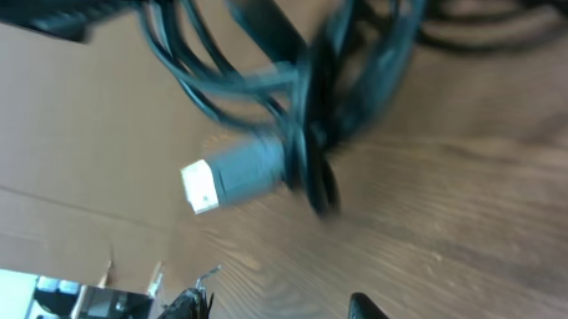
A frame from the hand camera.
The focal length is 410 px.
Q1. From where this photo was taken, how far away is the spot at (392, 177)? Roughly is fine. Don't use digits.
A1. Three hundred thirty-three millimetres

Q2. Please estimate how far the spot at (174, 107) lies from the spot at (461, 15). Roughly is fine. Don't use digits.
A2. Six hundred ninety millimetres

Q3. Looking at this photo, what's the depth of the spot at (461, 15)? Roughly is fine. Don't use digits.
A3. Three hundred twenty millimetres

Q4. Estimate depth: the spot at (211, 130). Roughly is fine. Don't use digits.
A4. Eight hundred seventy-three millimetres

